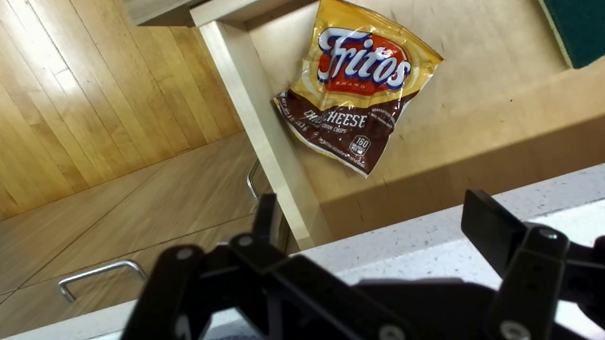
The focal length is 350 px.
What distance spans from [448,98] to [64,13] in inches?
46.21

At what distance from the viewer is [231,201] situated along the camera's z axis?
516 mm

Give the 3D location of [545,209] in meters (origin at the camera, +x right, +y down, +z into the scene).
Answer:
(0.141, 0.023, 0.204)

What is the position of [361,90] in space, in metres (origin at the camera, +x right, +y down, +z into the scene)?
(0.049, -0.069, 0.300)

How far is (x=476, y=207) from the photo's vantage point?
0.486 ft

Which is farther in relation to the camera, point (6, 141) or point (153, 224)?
point (6, 141)

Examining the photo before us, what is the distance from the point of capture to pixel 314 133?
0.32 meters

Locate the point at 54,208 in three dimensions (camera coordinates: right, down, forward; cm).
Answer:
(-74.2, 11.3, 102.8)

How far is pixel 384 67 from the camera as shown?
0.29 metres

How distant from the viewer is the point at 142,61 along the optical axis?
3.416ft

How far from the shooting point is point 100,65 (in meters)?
1.06

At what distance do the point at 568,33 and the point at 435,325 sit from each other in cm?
30.7

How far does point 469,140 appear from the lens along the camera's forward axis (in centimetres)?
33.1

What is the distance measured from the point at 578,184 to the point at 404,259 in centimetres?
11.5

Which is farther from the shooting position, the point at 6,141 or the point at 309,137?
the point at 6,141

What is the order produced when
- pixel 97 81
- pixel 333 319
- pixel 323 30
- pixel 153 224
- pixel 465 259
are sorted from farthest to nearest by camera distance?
pixel 97 81, pixel 153 224, pixel 323 30, pixel 465 259, pixel 333 319

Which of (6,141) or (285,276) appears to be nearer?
(285,276)

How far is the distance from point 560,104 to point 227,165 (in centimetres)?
57.6

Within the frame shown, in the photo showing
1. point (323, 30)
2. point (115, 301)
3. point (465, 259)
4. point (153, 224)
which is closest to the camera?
point (465, 259)

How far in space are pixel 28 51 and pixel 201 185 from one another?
87.9 cm

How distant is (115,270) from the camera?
17.11 inches

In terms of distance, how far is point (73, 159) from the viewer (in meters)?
1.18

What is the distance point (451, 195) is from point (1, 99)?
4.657ft
